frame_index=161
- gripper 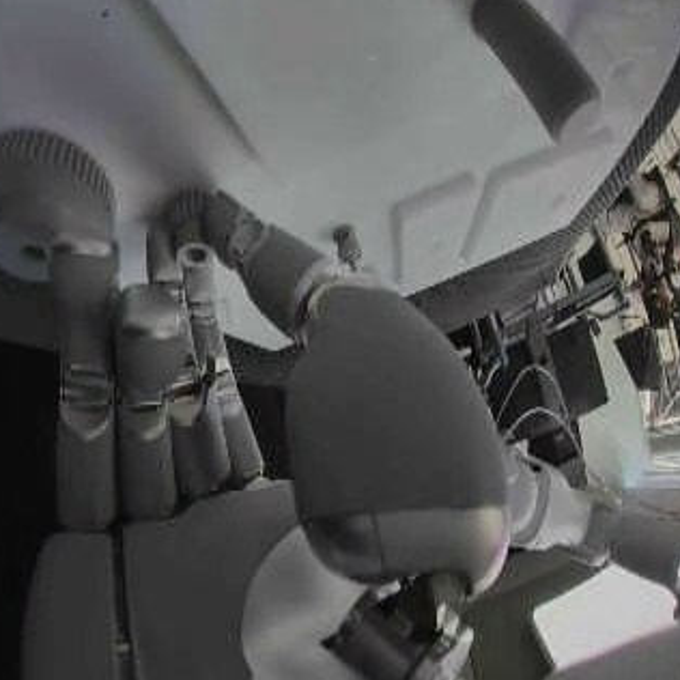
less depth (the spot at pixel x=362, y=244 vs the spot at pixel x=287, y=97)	The spot at pixel x=287, y=97.
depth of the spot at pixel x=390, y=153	119 millimetres.
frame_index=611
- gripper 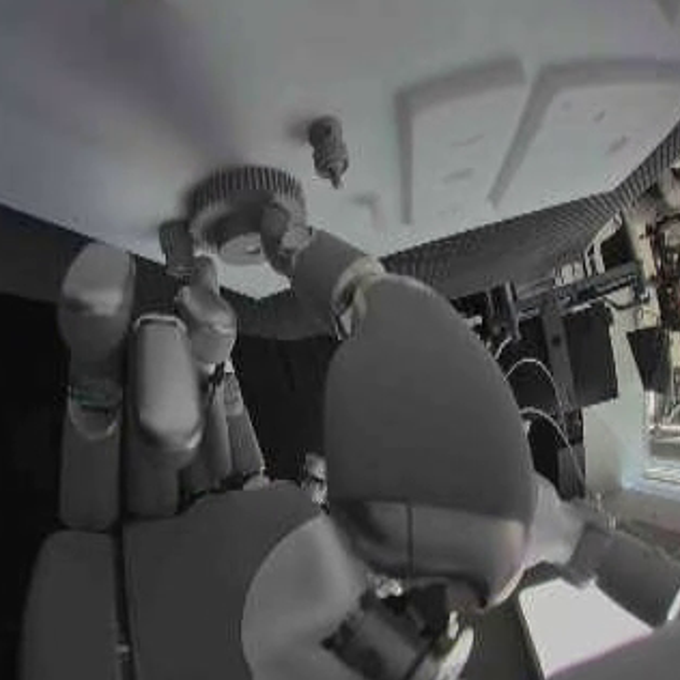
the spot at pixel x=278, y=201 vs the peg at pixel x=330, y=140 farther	The spot at pixel x=278, y=201.
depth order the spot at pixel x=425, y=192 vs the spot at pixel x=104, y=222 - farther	The spot at pixel x=425, y=192.
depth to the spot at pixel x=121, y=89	55 millimetres.
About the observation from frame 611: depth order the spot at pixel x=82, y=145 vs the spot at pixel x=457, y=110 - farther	The spot at pixel x=457, y=110.
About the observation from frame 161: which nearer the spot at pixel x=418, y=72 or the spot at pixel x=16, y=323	The spot at pixel x=418, y=72.
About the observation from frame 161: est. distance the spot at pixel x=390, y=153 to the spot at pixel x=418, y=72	45 millimetres.
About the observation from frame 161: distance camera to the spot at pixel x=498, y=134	124 millimetres.
